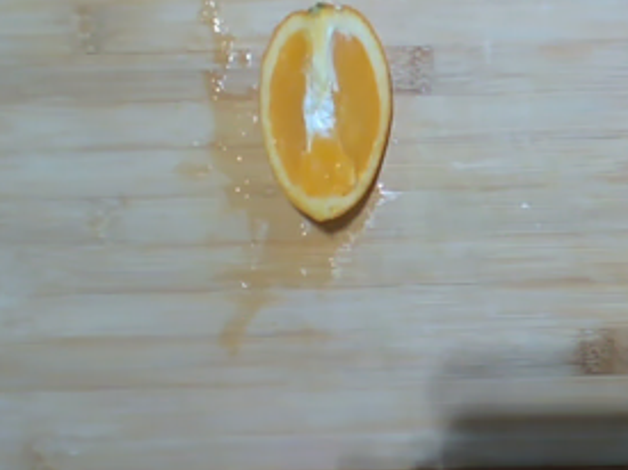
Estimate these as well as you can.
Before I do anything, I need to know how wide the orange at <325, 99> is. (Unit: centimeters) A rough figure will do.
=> Looks like 5 centimeters.
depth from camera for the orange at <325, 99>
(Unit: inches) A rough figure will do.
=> It's about 15 inches away.
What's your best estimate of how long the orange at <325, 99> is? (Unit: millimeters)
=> close to 78 millimeters
